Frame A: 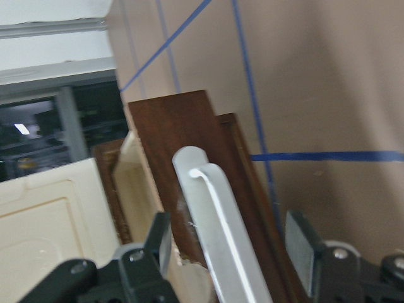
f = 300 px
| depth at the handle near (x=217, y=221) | 21.7 centimeters |
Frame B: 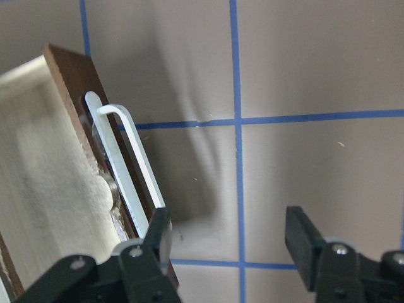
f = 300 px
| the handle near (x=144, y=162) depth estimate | 32.0 centimeters |
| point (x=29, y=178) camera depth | 39.2 centimeters |
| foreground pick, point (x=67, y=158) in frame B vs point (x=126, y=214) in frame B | point (x=126, y=214) in frame B |
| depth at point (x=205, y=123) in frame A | 29.5 centimeters |
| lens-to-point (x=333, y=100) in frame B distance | 41.5 centimeters |
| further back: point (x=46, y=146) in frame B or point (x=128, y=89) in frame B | point (x=128, y=89) in frame B |
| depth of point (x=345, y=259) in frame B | 10.3 centimeters |
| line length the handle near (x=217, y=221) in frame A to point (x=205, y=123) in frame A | 11.2 centimeters |
